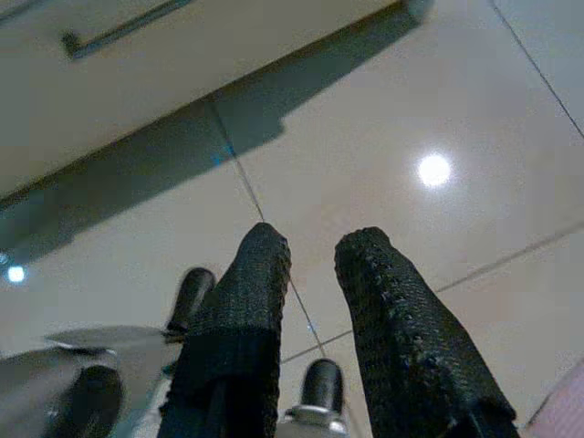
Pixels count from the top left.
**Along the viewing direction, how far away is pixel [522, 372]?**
62.2 cm.

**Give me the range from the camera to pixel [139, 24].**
42.4 cm or so.

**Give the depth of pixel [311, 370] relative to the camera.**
About 64.1 cm.

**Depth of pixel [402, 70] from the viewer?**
Estimated at 72.7 cm.

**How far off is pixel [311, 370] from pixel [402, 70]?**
About 59.0 cm, straight-line.

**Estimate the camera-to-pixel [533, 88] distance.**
It's about 70.4 cm away.

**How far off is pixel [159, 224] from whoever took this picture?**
About 72.4 cm from the camera.

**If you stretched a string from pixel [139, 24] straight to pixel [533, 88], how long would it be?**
My estimate is 69.7 cm.

